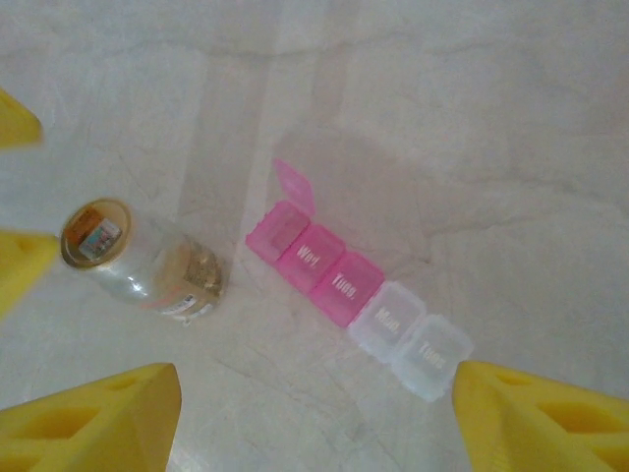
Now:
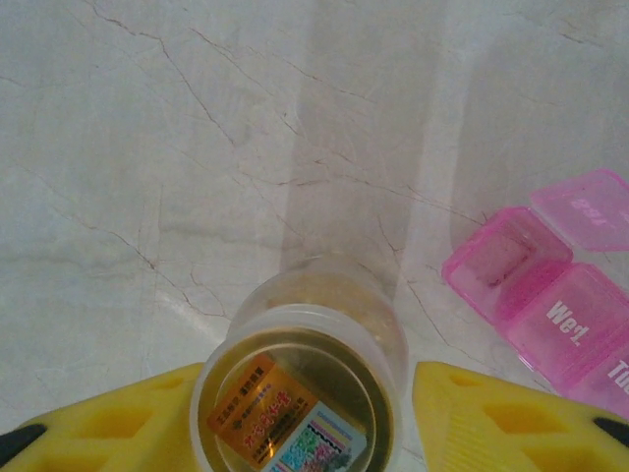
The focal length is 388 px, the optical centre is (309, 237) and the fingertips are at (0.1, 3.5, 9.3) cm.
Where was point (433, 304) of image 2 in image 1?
[256, 273]
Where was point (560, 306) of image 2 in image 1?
[304, 247]
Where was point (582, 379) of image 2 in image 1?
[317, 287]
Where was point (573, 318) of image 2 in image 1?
[311, 253]
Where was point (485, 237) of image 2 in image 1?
[269, 217]
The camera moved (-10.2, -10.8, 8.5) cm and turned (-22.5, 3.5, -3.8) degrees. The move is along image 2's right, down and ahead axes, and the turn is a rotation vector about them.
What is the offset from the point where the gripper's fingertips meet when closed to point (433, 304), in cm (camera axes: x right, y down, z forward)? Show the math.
Match in image 1: (256, 273)
Lens distortion: small
Corrected for the turn = (256, 273) rotated by (22.5, -3.5, 3.8) degrees = (231, 112)
Shift in x = 231 - 433 = -202 px
Pixels from centre = 231 - 309 = -78 px
Depth = (focal length * move right - pixels from centre * move ahead) / shift = (388 * (-10.2) - (-78) * 8.5) / (-202) = (-3957.6 - (-663)) / (-202) = -3294.6 / (-202) = 16.3 cm
Right of the camera = (x - centre x) * depth / focal length = (433 - 309) * 16.3 / 388 = 5.2 cm
Down from the camera = (y - centre y) * depth / focal length = (304 - 237) * 16.3 / 388 = 2.8 cm
From the fingertips = (right, down, depth) - fingertips = (5.2, 2.8, 16.3) - (0.1, 3.5, 9.3) = (5.1, -0.7, 7.0) cm
If I closed now, would that point be between the fingertips? no
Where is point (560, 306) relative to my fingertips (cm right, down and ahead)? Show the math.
Match in image 1: (304, 247)
Lens distortion: small
Corrected for the turn = (304, 247) rotated by (22.5, -3.5, 3.8) degrees = (283, 87)
Shift in x = 283 - 560 = -277 px
Pixels from centre = 283 - 309 = -26 px
Depth = (focal length * move right - pixels from centre * move ahead) / shift = (388 * (-10.2) - (-26) * 8.5) / (-277) = (-3957.6 - (-221)) / (-277) = -3736.6 / (-277) = 13.5 cm
Right of the camera = (x - centre x) * depth / focal length = (560 - 309) * 13.5 / 388 = 8.7 cm
Down from the camera = (y - centre y) * depth / focal length = (306 - 237) * 13.5 / 388 = 2.4 cm
From the fingertips = (right, down, depth) - fingertips = (8.7, 2.4, 13.5) - (0.1, 3.5, 9.3) = (8.6, -1.1, 4.2) cm
If I closed now, would that point be between the fingertips? no
